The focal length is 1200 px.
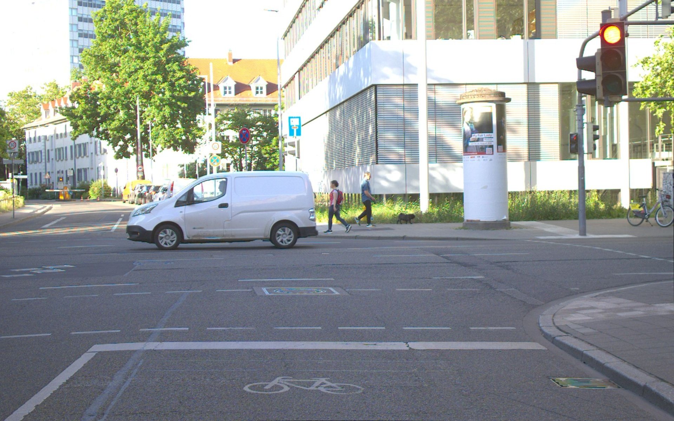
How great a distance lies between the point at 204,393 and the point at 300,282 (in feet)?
30.4

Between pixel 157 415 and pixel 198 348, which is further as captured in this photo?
pixel 198 348

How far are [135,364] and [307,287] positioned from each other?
6955mm

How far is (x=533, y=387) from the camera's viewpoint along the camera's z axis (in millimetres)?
9392

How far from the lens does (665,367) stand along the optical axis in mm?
9873

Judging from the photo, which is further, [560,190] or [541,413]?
[560,190]

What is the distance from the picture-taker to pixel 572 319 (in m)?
13.7

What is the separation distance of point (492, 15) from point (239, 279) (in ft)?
102

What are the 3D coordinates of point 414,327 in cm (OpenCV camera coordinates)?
(87, 131, 1307)

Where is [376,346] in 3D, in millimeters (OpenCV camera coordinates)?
(404, 1334, 11536)

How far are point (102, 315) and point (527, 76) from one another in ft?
116

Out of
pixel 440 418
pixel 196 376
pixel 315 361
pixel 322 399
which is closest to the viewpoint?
pixel 440 418

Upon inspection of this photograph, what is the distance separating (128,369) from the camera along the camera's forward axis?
32.8ft

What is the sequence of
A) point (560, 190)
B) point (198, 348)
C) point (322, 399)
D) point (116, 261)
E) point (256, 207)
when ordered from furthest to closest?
1. point (560, 190)
2. point (256, 207)
3. point (116, 261)
4. point (198, 348)
5. point (322, 399)

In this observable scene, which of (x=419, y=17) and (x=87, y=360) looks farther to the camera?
(x=419, y=17)

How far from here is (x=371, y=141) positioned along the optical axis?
51289 millimetres

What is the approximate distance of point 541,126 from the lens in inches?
1878

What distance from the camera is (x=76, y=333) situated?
12618 millimetres

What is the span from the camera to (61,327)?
13227mm

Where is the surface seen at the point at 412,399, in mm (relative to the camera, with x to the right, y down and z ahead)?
(569, 1401, 8771)

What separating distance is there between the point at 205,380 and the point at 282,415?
1587mm

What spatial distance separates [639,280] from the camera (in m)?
18.3

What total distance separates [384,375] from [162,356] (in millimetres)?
2107
